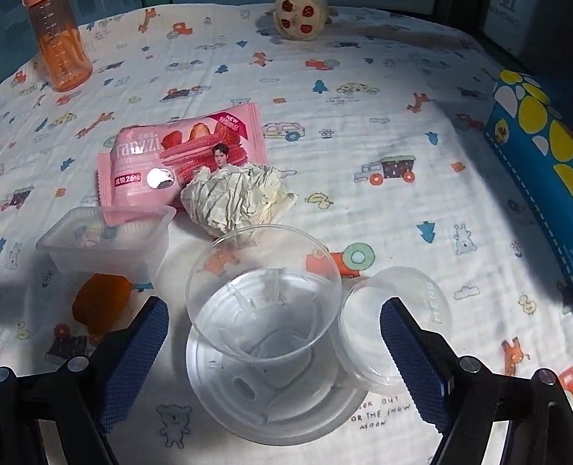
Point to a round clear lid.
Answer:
(271,403)

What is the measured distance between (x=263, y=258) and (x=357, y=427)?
116 millimetres

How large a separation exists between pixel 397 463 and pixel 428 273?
0.12 m

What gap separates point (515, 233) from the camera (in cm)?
19.9

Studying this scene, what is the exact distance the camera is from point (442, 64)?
0.37m

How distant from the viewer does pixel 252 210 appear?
0.16m

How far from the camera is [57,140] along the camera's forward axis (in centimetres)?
27.5

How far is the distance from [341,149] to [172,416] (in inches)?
9.16

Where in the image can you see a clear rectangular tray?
[107,240]

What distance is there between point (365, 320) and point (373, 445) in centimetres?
7.0

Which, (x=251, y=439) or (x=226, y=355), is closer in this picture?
(x=251, y=439)

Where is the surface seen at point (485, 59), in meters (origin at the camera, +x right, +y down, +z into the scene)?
(0.372, -0.313, 0.409)

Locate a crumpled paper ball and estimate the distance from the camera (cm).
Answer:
[234,195], 16.0 cm

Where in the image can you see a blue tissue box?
(569, 191)

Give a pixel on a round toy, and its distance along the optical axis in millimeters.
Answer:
(299, 15), 350 millimeters

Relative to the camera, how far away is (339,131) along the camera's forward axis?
26.5 cm

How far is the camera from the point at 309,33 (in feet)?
1.25

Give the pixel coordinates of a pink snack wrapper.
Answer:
(180, 154)

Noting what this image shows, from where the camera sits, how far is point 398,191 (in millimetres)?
224

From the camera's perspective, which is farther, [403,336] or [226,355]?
[226,355]

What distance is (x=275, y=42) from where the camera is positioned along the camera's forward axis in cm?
39.4

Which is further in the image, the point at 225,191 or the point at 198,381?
the point at 225,191

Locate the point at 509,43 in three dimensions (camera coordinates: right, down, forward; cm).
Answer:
(52.5, -42.6, 46.2)
